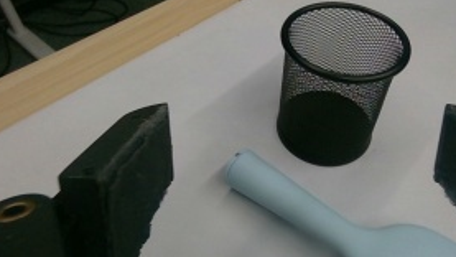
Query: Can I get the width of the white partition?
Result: no white partition visible
